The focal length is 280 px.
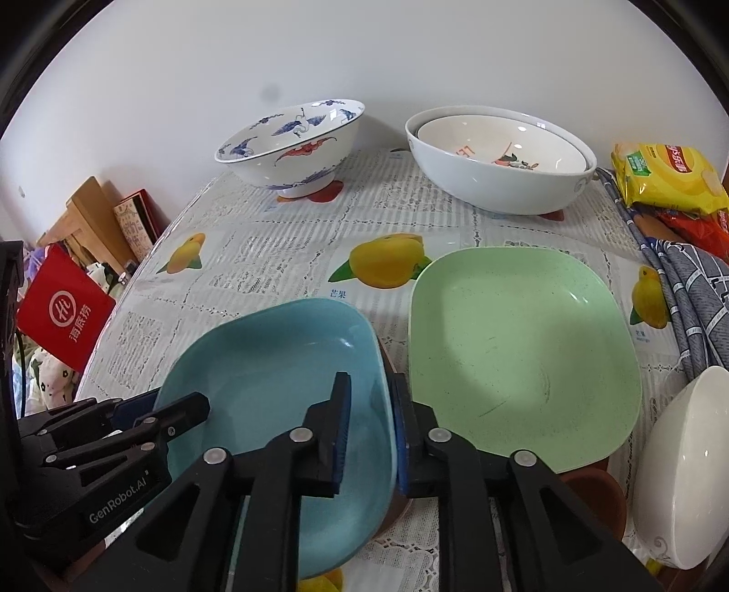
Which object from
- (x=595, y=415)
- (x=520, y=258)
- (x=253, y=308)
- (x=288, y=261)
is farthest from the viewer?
(x=288, y=261)

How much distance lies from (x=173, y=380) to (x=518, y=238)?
27.6cm

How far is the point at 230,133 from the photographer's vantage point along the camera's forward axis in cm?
36.8

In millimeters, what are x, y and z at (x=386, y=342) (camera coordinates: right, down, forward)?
(10, 20, 178)

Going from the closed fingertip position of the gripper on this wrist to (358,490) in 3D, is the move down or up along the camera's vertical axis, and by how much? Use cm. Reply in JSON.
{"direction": "down", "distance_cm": 4.7}

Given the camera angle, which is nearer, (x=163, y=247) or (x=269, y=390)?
(x=269, y=390)

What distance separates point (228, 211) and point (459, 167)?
0.283 m

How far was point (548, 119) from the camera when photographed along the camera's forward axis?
25.4 cm

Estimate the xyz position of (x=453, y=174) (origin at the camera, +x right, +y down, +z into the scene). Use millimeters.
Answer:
(66, -108, 198)

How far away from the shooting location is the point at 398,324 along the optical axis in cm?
18.4

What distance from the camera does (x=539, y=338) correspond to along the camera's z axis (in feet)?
0.527

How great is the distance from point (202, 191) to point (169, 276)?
0.674ft

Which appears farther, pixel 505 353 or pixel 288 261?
pixel 288 261

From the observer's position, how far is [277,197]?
0.311 meters

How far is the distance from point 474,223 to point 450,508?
0.751 feet

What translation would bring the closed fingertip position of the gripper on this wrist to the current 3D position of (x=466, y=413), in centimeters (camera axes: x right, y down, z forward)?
(5.3, 2.2, 1.5)

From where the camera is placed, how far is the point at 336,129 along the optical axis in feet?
0.709

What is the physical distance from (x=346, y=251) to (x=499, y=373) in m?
0.147

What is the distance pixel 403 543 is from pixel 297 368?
11.5cm

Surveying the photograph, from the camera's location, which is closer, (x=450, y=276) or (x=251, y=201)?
(x=450, y=276)

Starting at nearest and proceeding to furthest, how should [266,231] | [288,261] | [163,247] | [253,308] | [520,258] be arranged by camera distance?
[520,258], [253,308], [288,261], [266,231], [163,247]

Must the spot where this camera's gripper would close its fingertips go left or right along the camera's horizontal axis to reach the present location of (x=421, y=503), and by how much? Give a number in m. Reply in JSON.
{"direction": "right", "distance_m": 0.026}

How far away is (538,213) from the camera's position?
0.200 m

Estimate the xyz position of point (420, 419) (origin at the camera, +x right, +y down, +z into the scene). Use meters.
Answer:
(0.017, 0.036, 0.087)

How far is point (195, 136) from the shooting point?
14.73 inches

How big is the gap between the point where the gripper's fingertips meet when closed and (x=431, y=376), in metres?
0.047

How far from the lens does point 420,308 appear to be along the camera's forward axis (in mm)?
169
